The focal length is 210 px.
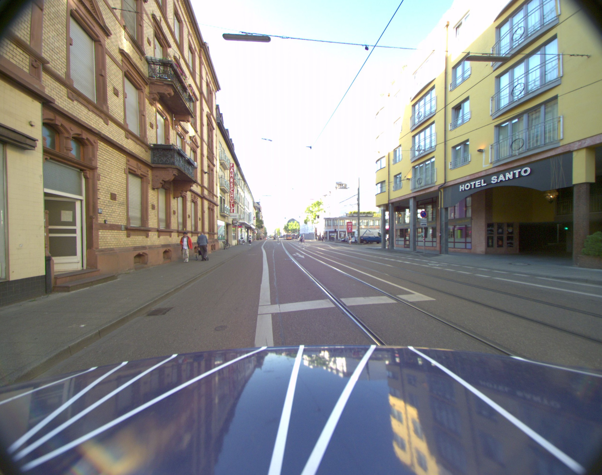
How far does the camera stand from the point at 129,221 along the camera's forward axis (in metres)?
8.46

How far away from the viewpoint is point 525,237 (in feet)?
69.0

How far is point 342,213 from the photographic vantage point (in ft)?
210

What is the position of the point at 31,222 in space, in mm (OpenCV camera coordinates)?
(-5922, -376, 4627)

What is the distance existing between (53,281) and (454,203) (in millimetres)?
19590

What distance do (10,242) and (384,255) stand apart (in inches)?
733

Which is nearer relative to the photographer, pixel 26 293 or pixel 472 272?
pixel 26 293

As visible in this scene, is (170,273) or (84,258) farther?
(170,273)

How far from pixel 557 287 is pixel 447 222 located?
13062mm

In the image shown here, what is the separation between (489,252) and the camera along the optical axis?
15459mm

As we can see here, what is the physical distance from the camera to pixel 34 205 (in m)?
4.66

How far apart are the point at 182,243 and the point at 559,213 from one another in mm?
24645

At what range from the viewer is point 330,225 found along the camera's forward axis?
192 ft

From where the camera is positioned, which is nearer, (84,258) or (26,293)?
(26,293)

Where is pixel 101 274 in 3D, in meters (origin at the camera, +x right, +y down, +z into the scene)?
(-6.31, 1.08, 6.65)

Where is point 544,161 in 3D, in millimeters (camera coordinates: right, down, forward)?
(11309, -3678, 9868)

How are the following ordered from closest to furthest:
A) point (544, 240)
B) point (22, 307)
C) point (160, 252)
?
point (22, 307) → point (160, 252) → point (544, 240)

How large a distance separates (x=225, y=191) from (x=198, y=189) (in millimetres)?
8539

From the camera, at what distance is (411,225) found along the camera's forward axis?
63.2ft

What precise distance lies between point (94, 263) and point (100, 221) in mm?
1356

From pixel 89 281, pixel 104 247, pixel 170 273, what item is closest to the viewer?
pixel 89 281

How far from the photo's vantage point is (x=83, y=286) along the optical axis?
18.7 feet

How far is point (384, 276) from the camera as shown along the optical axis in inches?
338
